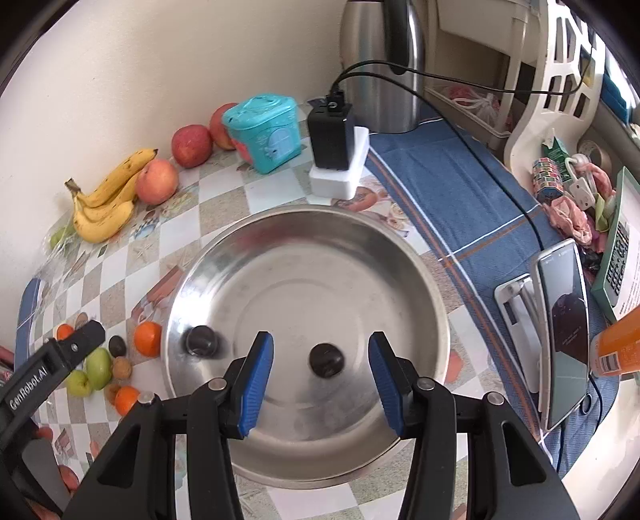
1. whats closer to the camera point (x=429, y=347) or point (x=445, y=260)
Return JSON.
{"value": "point (x=429, y=347)"}
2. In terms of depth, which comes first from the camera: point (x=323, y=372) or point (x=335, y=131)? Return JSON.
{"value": "point (x=323, y=372)"}
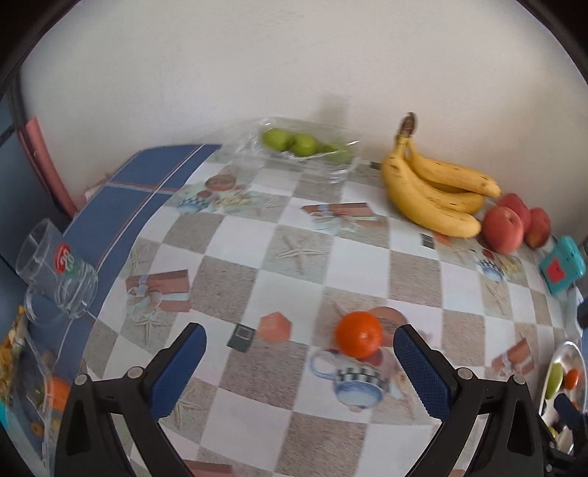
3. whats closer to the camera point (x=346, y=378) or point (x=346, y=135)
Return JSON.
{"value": "point (x=346, y=378)"}
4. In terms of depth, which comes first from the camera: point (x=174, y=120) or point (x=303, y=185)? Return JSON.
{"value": "point (x=303, y=185)"}
